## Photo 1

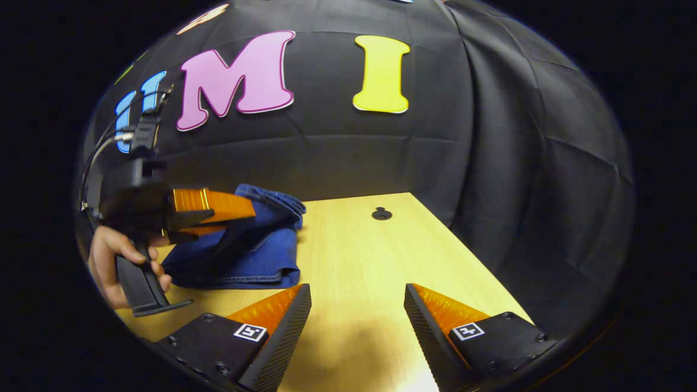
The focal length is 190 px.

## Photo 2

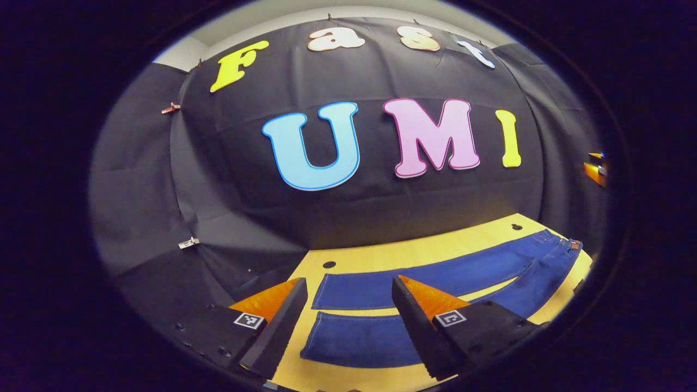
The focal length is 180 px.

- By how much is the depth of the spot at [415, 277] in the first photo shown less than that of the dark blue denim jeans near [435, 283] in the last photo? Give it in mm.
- 126 mm
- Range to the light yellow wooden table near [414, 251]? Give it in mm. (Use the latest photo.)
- 602 mm
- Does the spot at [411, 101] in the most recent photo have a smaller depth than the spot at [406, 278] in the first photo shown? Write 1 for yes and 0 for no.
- 0
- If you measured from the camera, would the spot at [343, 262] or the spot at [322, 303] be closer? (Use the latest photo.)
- the spot at [322, 303]
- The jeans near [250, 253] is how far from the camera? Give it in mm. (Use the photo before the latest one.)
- 286 mm
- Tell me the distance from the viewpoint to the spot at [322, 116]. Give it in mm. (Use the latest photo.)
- 473 mm
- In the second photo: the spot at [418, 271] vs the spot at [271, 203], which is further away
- the spot at [271, 203]
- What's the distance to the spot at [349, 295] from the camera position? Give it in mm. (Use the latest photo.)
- 428 mm
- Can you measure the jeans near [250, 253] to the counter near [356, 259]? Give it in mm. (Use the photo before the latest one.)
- 193 mm
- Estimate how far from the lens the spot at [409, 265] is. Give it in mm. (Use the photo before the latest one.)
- 298 mm
